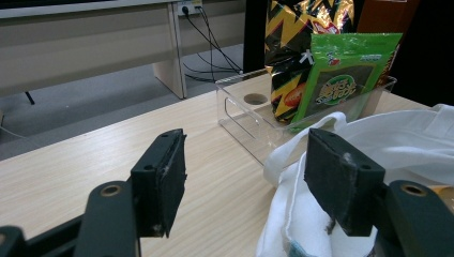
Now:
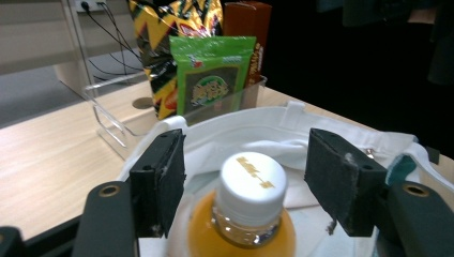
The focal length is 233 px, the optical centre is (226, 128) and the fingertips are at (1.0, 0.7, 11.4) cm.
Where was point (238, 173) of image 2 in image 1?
out of view
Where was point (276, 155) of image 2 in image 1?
[419, 164]
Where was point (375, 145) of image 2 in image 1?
out of view
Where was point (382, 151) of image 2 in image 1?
out of view
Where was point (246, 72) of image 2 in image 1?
[381, 71]
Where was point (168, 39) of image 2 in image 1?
[306, 36]
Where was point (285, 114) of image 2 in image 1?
[435, 119]
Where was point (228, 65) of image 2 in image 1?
[364, 64]
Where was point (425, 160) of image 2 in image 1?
out of view
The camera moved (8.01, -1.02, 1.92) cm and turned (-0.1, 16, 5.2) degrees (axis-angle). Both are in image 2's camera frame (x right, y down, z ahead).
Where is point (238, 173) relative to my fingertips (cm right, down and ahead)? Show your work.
Match in image 1: out of view, so can't triangulate
Depth ~ 12.0 cm
Right of the camera = (x - centre x) * depth / focal length = (238 - 226) * 12.0 / 233 = 0.6 cm
Down from the camera = (y - centre y) * depth / focal length = (173 - 128) * 12.0 / 233 = 2.3 cm
From the fingertips = (right, down, depth) - fingertips = (0.6, 2.3, 12.0) - (1.0, 0.7, 11.4) = (-0.4, 1.6, 0.6) cm
Would the fingertips close on that exact spot? maybe
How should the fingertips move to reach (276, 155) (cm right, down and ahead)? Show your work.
Match in image 1: (419, 164)
Lens distortion: small
With the camera's turn undone = (419, 164) rotated by (0.1, -16, -5.2) degrees = (330, 146)
Shift in x = 330 - 276 = 54 px
Pixels from centre = 330 - 226 = 104 px
Depth = (focal length * move right - pixels from centre * move ahead) / shift = (233 * 8.01 - 104 * 1.92) / 54 = (1866.33 - 199.68) / 54 = 1666.65 / 54 = 30.9 cm
Right of the camera = (x - centre x) * depth / focal length = (276 - 226) * 30.9 / 233 = 6.6 cm
Down from the camera = (y - centre y) * depth / focal length = (155 - 128) * 30.9 / 233 = 3.6 cm
From the fingertips = (right, down, depth) - fingertips = (6.6, 3.6, 30.9) - (1.0, 0.7, 11.4) = (5.6, 2.9, 19.5) cm
Would the fingertips close on that exact spot? no
